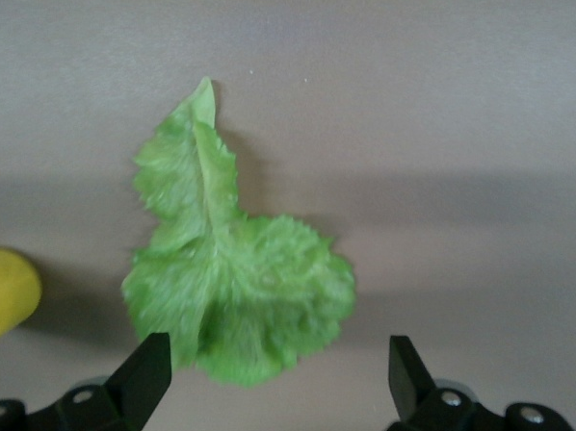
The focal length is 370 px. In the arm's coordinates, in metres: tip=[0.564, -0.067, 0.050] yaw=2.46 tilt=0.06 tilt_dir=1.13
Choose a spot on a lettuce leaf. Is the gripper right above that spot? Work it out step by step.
Lettuce leaf: at (250, 293)
Spot straight below the gripper: (286, 300)
Error right in the image ≈ -0.019 m
Error up in the image ≈ 0.004 m
Image right, in the arm's axes = (cos(yaw), sin(yaw)) = (cos(2.46), sin(2.46)) = (-0.777, 0.630)
Image up, in the arm's axes = (-sin(yaw), cos(yaw)) = (-0.630, -0.777)
Move = error right × image right + error up × image up = -0.019 × (-0.777, 0.630) + 0.004 × (-0.630, -0.777) = (0.012, -0.015) m
New position = tip + move = (0.564, -0.067) + (0.012, -0.015) = (0.576, -0.082) m
Distance to move = √(0.012² + (-0.015)²) = 0.019 m
Lined up (within 0.02 m)? 0.019 < 0.02, so yes
